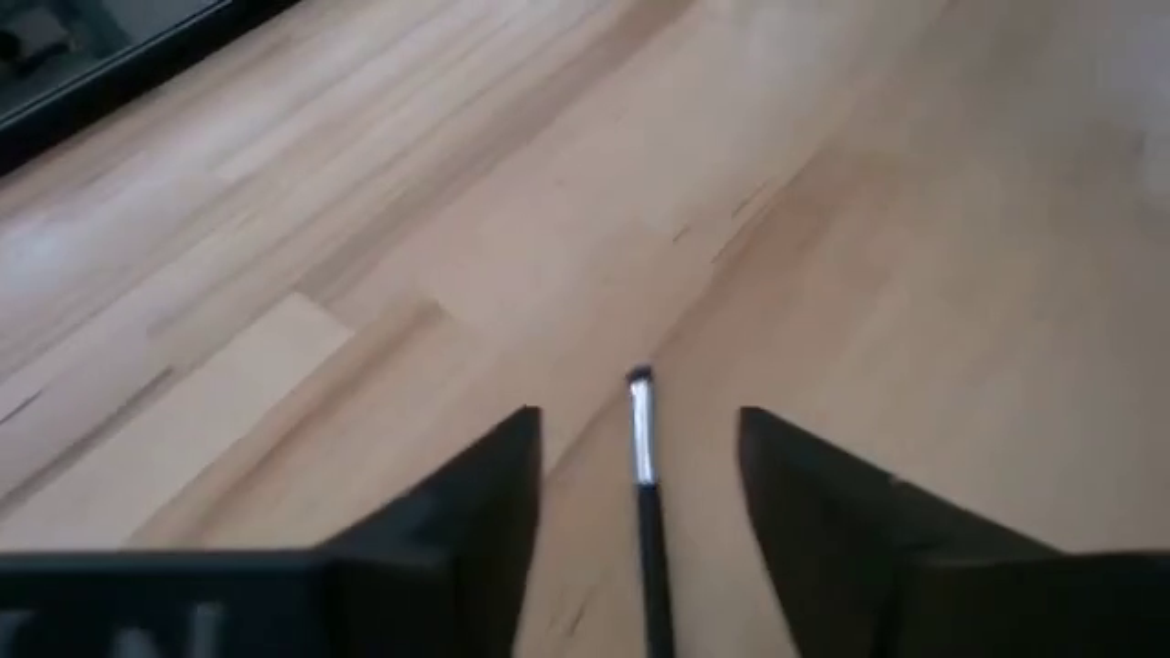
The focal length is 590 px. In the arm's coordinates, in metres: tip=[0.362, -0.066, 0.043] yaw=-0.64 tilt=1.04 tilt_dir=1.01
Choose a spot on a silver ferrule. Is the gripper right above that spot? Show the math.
Silver ferrule: at (640, 386)
Where the gripper would land: (656, 536)
Error right in the picture: about -0.002 m
Error up in the picture: about 0.043 m
Picture right, in the arm's axes = (cos(yaw), sin(yaw)) = (cos(-0.64), sin(-0.64)) = (0.802, -0.597)
Picture up, in the arm's axes = (-sin(yaw), cos(yaw)) = (0.597, 0.802)
Move = error right * picture right + error up * picture up = -0.002 * (0.802, -0.597) + 0.043 * (0.597, 0.802) = (0.024, 0.036) m
Target = tip + move = (0.362, -0.066) + (0.024, 0.036) = (0.386, -0.030) m
Length of the move = sqrt(0.024^2 + 0.036^2) = 0.043 m
Lined up (within 0.02 m)? 0.043 >= 0.02, so no
